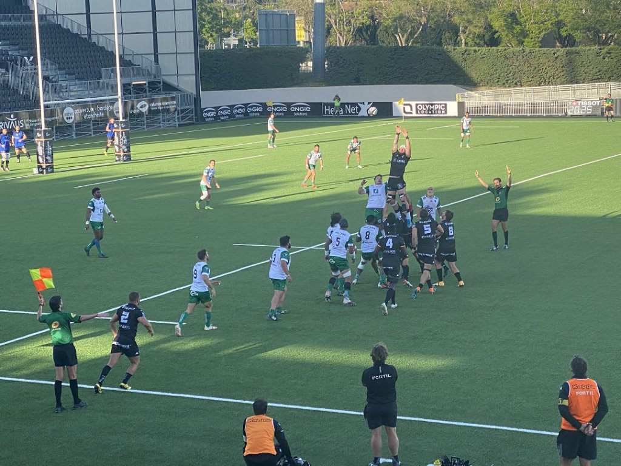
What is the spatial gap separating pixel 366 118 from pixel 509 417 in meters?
61.4

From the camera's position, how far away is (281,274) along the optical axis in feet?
57.7

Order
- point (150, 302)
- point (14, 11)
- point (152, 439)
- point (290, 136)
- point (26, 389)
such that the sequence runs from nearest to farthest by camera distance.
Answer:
point (152, 439) → point (26, 389) → point (150, 302) → point (290, 136) → point (14, 11)

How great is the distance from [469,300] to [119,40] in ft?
193

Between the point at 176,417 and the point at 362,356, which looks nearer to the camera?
the point at 176,417

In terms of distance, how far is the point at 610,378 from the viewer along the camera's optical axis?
13.9 metres

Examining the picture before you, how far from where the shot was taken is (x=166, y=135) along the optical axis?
202 ft

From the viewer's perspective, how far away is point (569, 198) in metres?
31.8

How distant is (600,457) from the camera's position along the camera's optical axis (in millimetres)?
11195

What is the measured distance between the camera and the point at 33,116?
55.2 m

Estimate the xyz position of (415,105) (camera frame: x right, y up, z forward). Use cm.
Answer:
(855, 1037, 7256)

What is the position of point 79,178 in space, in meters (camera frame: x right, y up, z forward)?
(-10.38, 2.47, 40.19)

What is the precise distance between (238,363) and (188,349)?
4.24ft

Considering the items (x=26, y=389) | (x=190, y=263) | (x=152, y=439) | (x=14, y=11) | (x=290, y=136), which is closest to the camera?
(x=152, y=439)

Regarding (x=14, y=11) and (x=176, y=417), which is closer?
(x=176, y=417)

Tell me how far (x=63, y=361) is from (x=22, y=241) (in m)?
14.6

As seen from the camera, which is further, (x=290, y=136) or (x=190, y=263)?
(x=290, y=136)

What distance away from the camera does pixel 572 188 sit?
3394cm

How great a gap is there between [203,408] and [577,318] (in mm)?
8011

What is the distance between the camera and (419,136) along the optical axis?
55.6m

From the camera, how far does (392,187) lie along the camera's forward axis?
2884 cm

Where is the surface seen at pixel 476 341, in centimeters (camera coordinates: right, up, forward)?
(299, -196, 1606)

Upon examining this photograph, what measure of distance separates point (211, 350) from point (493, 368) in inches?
196
